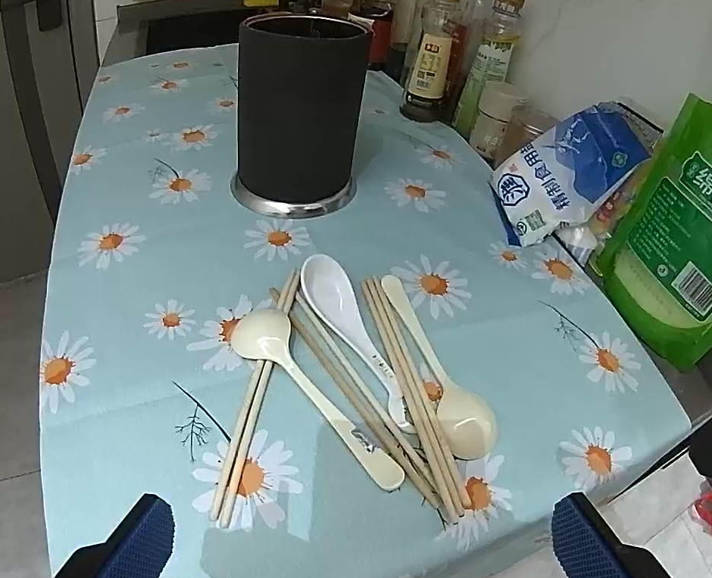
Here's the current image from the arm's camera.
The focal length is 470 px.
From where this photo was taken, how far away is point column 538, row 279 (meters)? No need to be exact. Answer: 0.40m.
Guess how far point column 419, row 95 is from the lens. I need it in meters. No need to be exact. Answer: 0.57m.
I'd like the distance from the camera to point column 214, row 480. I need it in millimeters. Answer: 238mm.
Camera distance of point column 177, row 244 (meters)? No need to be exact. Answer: 0.37m.
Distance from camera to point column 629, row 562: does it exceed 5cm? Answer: Yes.
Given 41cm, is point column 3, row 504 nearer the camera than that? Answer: No.
